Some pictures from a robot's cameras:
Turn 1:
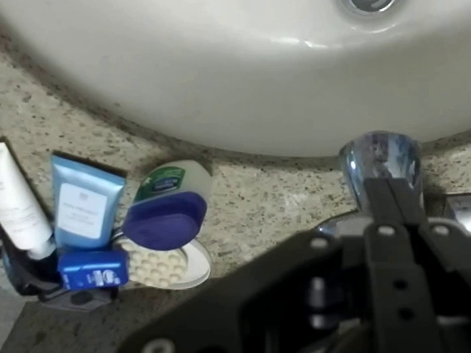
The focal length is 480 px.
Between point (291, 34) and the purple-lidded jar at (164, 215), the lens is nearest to the purple-lidded jar at (164, 215).
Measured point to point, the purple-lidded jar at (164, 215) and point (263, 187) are 8 cm apart.
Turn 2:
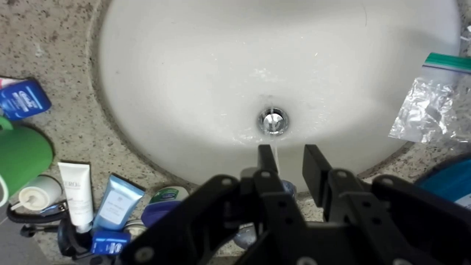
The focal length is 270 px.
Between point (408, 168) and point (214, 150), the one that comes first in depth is point (408, 168).
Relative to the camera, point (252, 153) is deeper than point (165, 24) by 10 cm.
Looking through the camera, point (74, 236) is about 40 cm away.
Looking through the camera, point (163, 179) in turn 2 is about 38 cm away.
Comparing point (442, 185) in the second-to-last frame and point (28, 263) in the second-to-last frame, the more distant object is point (28, 263) in the second-to-last frame.
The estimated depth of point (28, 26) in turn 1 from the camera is 31 cm.
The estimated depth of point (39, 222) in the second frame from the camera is 43 cm.
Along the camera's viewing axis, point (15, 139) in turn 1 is 36 cm out.
